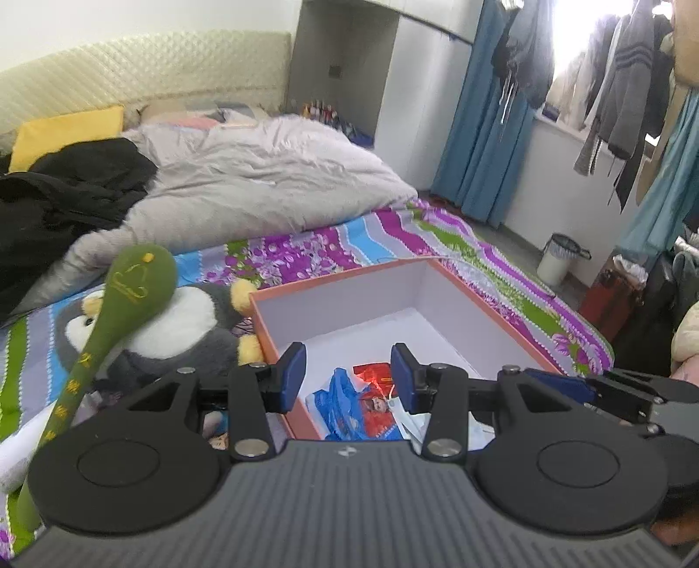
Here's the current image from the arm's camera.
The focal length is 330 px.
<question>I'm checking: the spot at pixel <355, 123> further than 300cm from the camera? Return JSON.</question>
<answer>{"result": false}</answer>
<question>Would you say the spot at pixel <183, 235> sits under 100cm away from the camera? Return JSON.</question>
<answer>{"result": true}</answer>
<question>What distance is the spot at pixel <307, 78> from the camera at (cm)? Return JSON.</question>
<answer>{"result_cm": 180.1}</answer>
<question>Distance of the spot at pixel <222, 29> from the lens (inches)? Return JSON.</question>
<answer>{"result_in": 51.9}</answer>
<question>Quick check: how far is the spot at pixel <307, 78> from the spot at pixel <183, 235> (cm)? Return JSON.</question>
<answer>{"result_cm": 170.1}</answer>
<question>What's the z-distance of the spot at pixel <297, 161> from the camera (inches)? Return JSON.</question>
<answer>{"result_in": 37.8}</answer>
